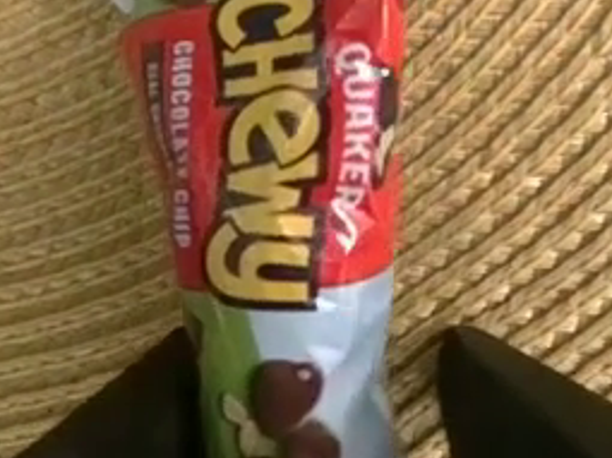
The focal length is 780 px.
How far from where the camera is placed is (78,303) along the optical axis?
10.5 cm

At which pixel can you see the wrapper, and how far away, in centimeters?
(291,447), 8.4 centimeters

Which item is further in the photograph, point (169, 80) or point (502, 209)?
point (502, 209)

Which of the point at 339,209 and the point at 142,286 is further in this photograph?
the point at 142,286

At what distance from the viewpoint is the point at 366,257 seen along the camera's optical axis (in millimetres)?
84

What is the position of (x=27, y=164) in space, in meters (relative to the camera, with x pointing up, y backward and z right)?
(0.009, -0.101, -0.037)

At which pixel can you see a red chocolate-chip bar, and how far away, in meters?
(277,200), 0.081 meters

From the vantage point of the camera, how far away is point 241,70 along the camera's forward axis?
0.263 ft

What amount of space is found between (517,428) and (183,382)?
0.036m

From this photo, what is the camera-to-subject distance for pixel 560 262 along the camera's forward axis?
108mm

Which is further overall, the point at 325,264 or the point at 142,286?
the point at 142,286

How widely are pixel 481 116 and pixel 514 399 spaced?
0.039 metres

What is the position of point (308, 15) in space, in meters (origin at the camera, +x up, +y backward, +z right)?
(0.022, -0.080, 0.000)

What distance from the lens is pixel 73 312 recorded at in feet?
0.346

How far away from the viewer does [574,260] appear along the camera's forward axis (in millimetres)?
108

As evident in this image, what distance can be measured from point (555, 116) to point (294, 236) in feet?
0.141

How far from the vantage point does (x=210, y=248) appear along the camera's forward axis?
8.3 centimetres

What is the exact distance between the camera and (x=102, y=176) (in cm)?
10.2
